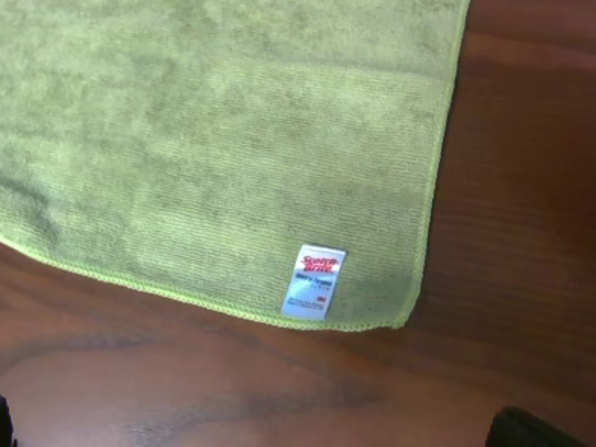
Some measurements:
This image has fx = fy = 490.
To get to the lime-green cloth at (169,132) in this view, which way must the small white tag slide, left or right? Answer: left
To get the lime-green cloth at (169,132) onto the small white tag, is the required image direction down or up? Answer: down
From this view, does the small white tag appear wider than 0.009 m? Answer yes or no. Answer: yes
